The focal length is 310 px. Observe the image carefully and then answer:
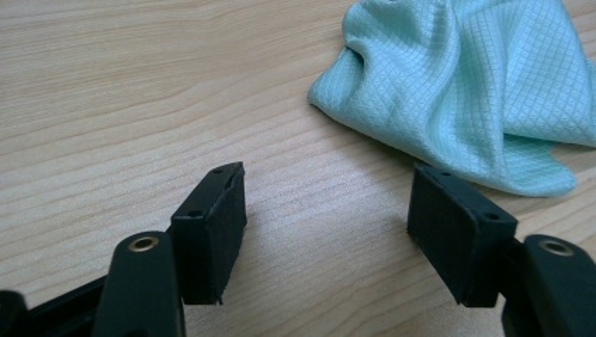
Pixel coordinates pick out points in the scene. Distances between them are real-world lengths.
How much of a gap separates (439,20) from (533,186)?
0.243 feet

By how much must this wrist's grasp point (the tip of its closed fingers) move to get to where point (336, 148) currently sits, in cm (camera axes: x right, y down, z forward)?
(0.6, -1.6, 1.0)

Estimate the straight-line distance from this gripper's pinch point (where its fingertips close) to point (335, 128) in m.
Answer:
0.03

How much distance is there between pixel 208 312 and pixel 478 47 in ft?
0.45

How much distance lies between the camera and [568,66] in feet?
0.40

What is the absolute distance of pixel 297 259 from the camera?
0.330 ft

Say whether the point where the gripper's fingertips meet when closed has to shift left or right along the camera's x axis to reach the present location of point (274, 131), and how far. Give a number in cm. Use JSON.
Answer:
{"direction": "left", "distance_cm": 1.9}

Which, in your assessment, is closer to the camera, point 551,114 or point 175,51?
point 551,114

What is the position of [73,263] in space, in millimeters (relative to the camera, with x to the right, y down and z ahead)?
(-74, 31, 99)

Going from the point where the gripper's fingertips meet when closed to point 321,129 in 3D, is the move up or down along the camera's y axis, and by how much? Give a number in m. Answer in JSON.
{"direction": "up", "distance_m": 0.024}

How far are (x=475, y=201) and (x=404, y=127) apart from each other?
0.140 ft

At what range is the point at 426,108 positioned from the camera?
0.356 ft

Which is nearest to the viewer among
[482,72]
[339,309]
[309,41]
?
[339,309]

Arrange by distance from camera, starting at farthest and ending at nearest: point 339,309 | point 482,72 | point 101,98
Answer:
point 101,98 → point 482,72 → point 339,309

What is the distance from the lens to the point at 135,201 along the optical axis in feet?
0.36

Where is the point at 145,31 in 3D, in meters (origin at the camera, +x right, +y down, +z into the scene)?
(-0.081, -0.073, 0.161)

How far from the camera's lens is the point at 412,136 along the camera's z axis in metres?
0.11

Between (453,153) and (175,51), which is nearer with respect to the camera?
(453,153)

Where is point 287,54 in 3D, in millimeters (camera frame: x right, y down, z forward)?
(-5, -58, 152)

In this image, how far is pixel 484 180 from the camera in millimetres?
106

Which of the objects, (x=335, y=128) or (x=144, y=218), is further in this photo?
(x=335, y=128)

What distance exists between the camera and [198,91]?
139 millimetres

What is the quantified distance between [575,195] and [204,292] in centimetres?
13.3

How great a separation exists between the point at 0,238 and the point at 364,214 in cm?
12.5

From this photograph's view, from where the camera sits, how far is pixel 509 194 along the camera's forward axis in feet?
0.37

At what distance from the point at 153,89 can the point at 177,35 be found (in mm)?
39

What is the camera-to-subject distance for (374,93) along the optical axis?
11.6cm
